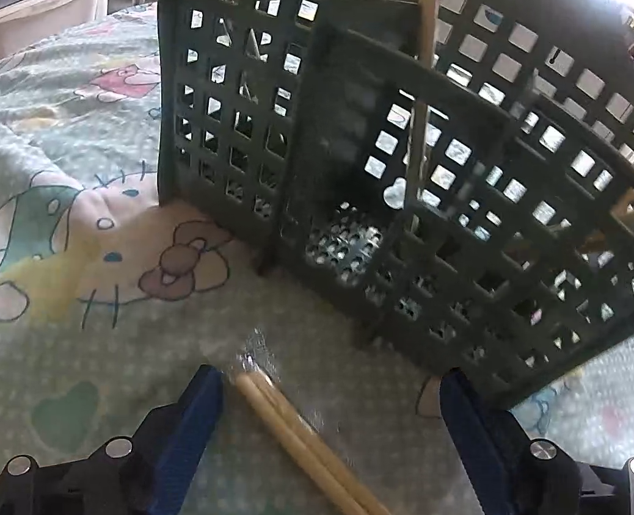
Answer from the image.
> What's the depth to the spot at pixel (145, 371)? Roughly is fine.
11 cm
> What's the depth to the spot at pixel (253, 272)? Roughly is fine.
15 cm
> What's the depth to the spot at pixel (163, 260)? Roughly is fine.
14 cm
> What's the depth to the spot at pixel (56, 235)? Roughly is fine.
13 cm
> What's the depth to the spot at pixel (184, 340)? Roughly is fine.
12 cm
